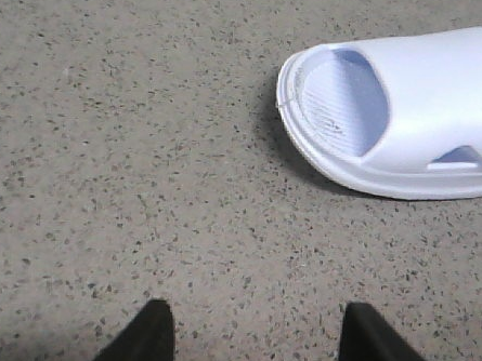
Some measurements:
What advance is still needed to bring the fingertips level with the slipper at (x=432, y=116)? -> 6 inches
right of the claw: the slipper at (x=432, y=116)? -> Yep
